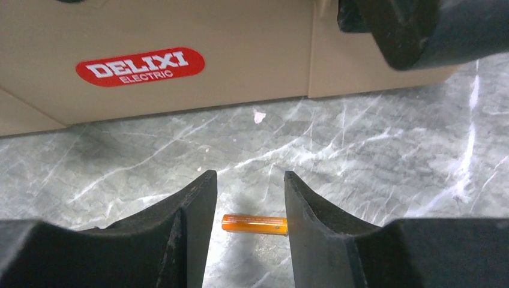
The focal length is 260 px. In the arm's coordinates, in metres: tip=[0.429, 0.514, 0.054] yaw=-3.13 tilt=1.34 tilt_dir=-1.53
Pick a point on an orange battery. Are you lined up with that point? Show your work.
Orange battery: at (237, 223)
Spot straight below the gripper: (259, 194)
Gap right in the image ≈ -0.013 m
Gap up in the image ≈ -0.020 m
Image right, in the arm's axes = (cos(yaw), sin(yaw)) = (cos(-3.13), sin(-3.13)) = (-1.000, -0.012)
Image up, in the arm's axes = (-sin(yaw), cos(yaw)) = (0.012, -1.000)
Move = gap right * image right + gap up * image up = -0.013 * (-1.000, -0.012) + (-0.020) * (0.012, -1.000) = (0.013, 0.020) m
New position = tip + move = (0.429, 0.514) + (0.013, 0.020) = (0.442, 0.534) m
Distance to move = sqrt(0.013^2 + 0.020^2) = 0.024 m
Lined up (within 0.02 m)? 0.024 >= 0.02, so no
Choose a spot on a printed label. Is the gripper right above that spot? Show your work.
Printed label: at (177, 62)
Spot straight below the gripper: (259, 194)
Gap right in the image ≈ -0.038 m
Gap up in the image ≈ 0.062 m
Image right, in the arm's axes = (cos(yaw), sin(yaw)) = (cos(-3.13), sin(-3.13)) = (-1.000, -0.012)
Image up, in the arm's axes = (-sin(yaw), cos(yaw)) = (0.012, -1.000)
Move = gap right * image right + gap up * image up = -0.038 * (-1.000, -0.012) + 0.062 * (0.012, -1.000) = (0.039, -0.062) m
New position = tip + move = (0.429, 0.514) + (0.039, -0.062) = (0.468, 0.452) m
Distance to move = sqrt(0.039^2 + (-0.062)^2) = 0.073 m
Lined up (within 0.02 m)? 0.073 >= 0.02, so no
